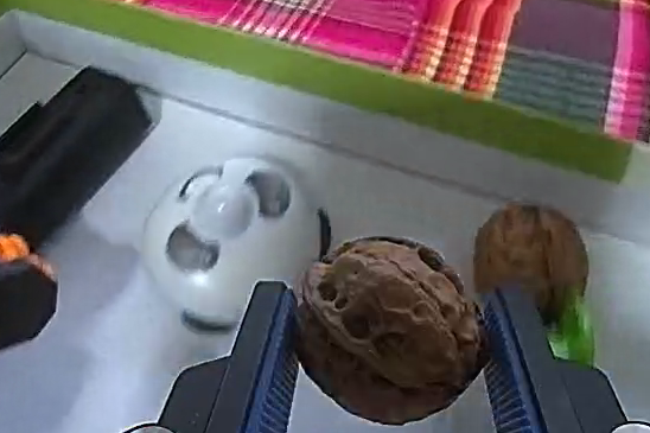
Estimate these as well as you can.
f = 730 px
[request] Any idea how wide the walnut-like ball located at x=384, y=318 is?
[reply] About 2.7 centimeters, judging by the image.
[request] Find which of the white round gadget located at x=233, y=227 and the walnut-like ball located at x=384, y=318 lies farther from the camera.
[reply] The farther one is the white round gadget.
